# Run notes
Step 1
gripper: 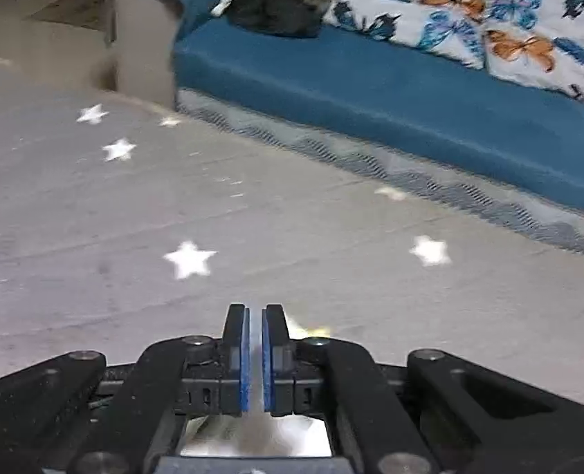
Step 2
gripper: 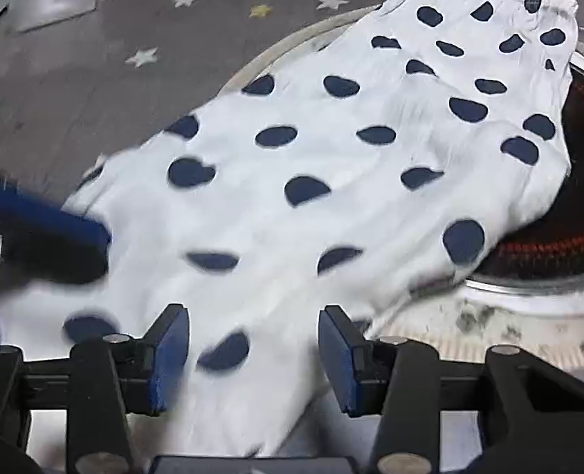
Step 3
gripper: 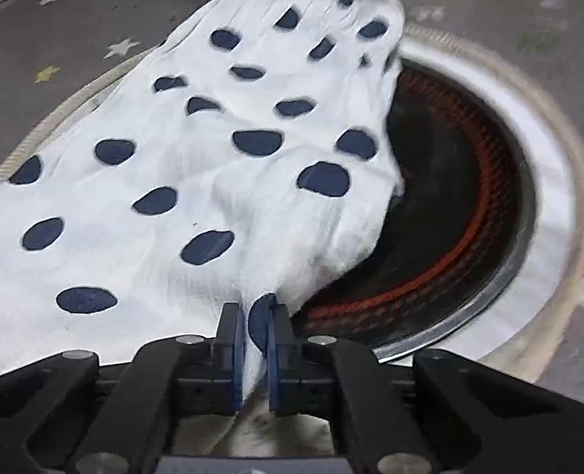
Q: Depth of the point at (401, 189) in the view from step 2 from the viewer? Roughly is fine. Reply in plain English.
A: The depth is 235 mm.
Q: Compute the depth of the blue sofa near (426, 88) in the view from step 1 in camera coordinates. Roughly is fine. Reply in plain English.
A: Approximately 1173 mm.
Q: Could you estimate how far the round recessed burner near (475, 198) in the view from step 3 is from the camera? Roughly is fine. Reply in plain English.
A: It's roughly 237 mm from the lens.
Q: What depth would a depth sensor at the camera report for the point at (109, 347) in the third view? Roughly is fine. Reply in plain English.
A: That's 149 mm.
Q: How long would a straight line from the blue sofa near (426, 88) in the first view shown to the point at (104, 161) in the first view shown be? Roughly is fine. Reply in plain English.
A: I'd say 1016 mm.
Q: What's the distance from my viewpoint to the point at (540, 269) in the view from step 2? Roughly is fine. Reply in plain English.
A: Depth: 229 mm.
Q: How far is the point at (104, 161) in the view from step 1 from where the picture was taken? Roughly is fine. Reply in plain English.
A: Estimated at 314 mm.
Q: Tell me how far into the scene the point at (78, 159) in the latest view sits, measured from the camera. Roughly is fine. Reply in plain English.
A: 240 mm.
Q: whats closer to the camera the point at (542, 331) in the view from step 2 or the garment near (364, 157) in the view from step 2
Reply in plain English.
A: That would be the point at (542, 331) in the view from step 2.
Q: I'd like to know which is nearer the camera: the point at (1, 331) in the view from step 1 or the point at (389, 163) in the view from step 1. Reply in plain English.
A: That's the point at (1, 331) in the view from step 1.
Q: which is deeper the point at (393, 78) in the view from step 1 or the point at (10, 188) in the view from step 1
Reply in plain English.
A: The point at (393, 78) in the view from step 1, it's more distant.
